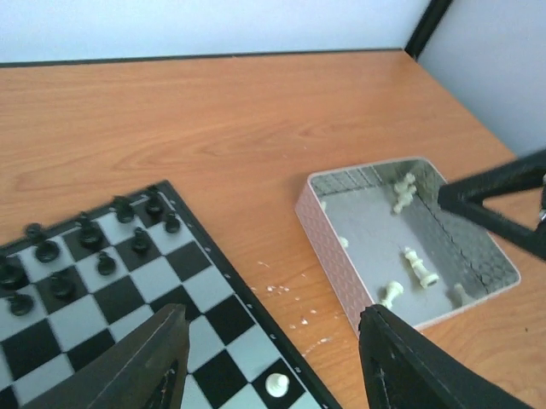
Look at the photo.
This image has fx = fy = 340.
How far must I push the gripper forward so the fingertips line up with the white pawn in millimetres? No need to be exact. 93 mm
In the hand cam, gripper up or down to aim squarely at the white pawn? Down
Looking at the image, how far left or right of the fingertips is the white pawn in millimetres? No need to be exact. Right by 1 mm
